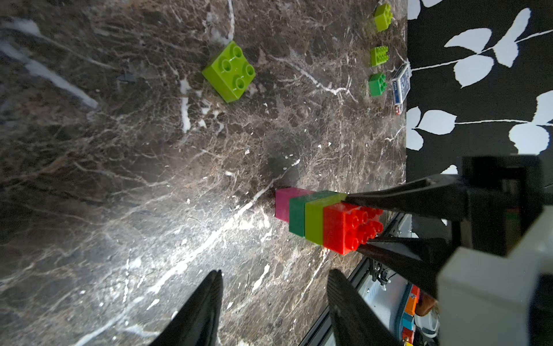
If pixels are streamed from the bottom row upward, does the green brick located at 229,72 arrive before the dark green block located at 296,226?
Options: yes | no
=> no
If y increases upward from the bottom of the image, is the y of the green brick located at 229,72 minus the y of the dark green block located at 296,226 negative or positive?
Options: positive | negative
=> positive
